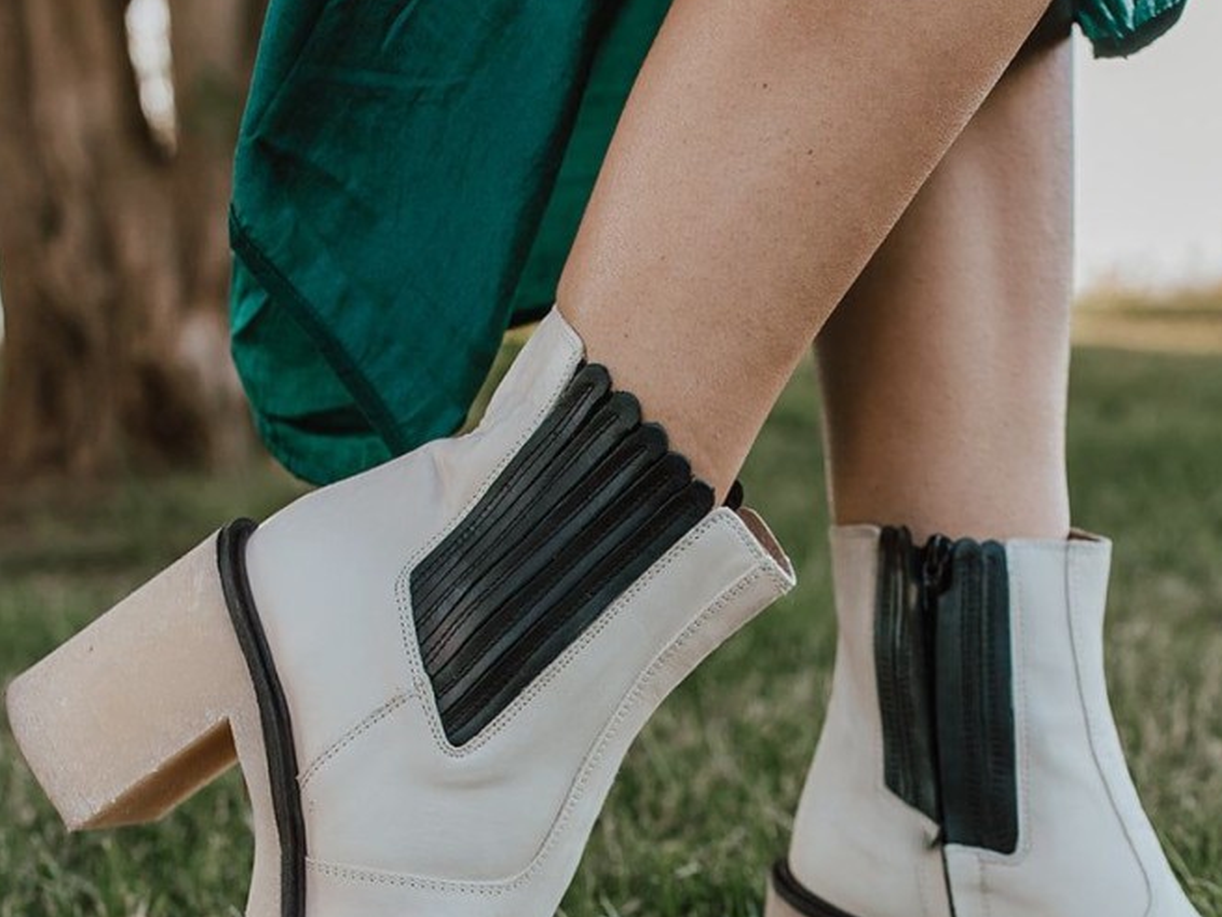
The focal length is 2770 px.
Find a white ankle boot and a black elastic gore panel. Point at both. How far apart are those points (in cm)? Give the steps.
White ankle boot: pixel (414, 740), depth ≈ 90.6 cm
Black elastic gore panel: pixel (546, 550), depth ≈ 89.9 cm
Offset across the image ≈ 7.6 cm
Depth offset = 90.6 - 89.9 = 0.7 cm
Straight-line distance = sqrt(offset across the image^2 + depth offset^2) = sqrt(7.6^2 + 0.7^2) = 7.6 cm
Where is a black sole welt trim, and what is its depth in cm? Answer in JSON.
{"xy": [298, 848], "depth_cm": 92.4}
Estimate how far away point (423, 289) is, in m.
1.027
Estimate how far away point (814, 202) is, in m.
0.879
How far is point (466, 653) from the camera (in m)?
0.905
